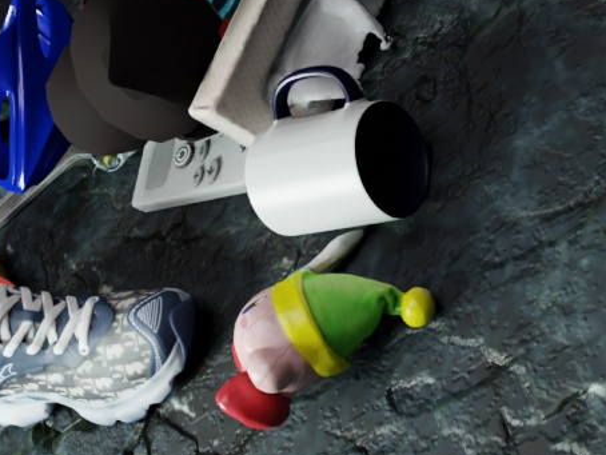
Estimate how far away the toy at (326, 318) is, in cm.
79.6
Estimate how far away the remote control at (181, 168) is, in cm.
99.7
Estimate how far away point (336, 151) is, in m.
0.789
